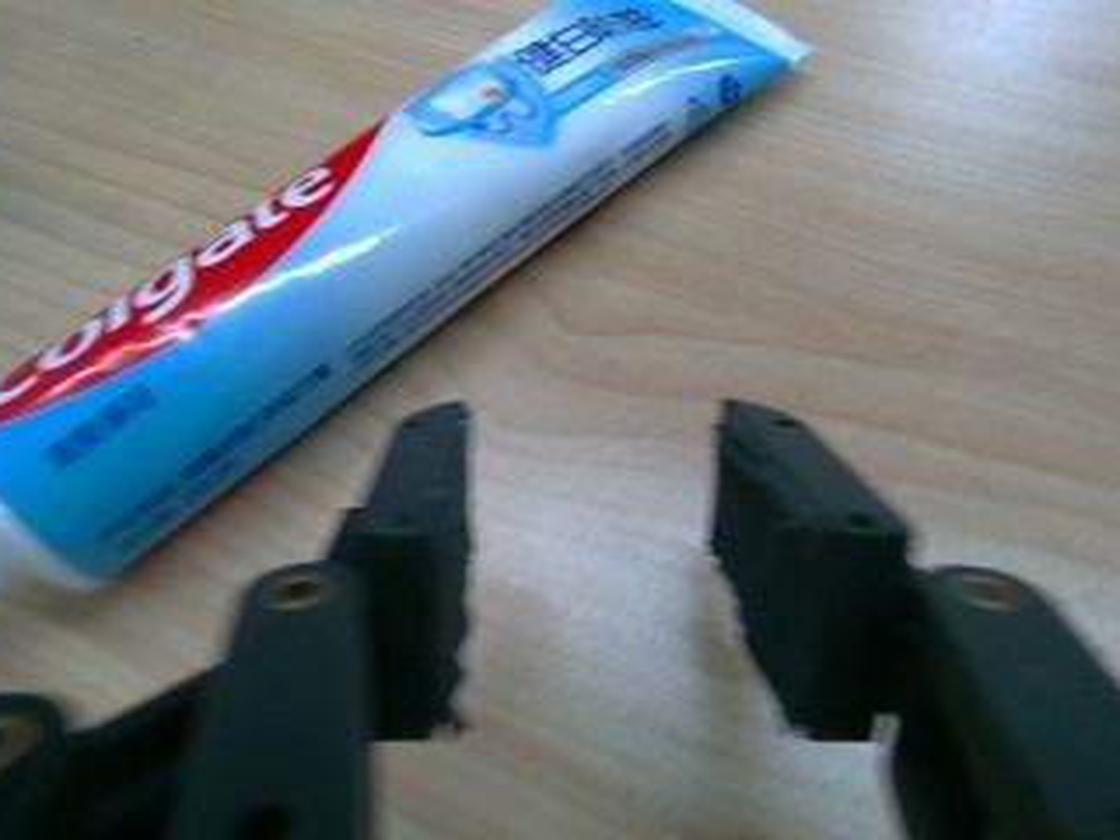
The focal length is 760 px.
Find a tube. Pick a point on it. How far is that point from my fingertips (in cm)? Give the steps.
Where the fingertips would meet: pixel (586, 477), depth: about 11.2 cm
Tube: pixel (92, 449), depth: about 12.0 cm
Ahead = object depth - fingertip depth = 12.0 - 11.2 = 0.8 cm
Right of the fingertips: about -7.7 cm
Down from the fingertips: about -0.4 cm
Total distance = sqrt(ahead^2 + right^2 + down^2) = sqrt(0.8^2 + (-7.7)^2 + (-0.4)^2) = 7.8 cm
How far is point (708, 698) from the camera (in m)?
0.122
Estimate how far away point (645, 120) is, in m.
0.158
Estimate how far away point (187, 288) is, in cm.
12.9
